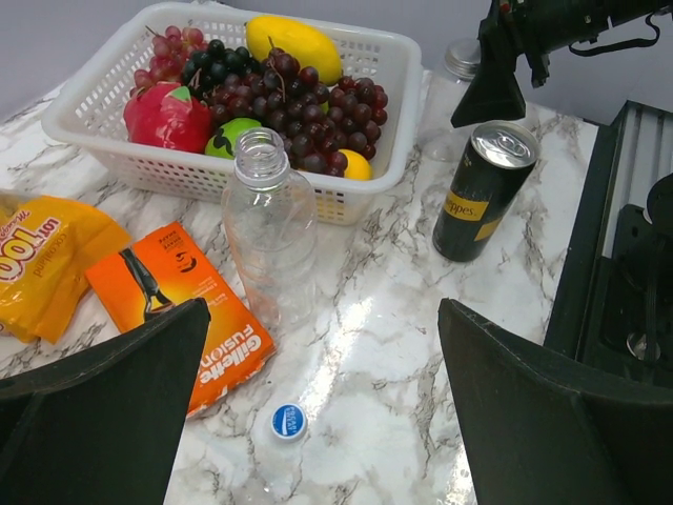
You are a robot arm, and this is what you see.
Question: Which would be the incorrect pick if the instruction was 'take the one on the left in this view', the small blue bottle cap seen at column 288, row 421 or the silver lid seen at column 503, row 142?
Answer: the silver lid

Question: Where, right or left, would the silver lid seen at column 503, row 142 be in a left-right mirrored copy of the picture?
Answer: left

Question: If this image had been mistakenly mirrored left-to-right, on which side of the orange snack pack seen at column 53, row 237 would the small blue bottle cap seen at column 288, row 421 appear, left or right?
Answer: left

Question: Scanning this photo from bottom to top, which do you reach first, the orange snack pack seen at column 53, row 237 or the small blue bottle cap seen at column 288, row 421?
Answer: the small blue bottle cap

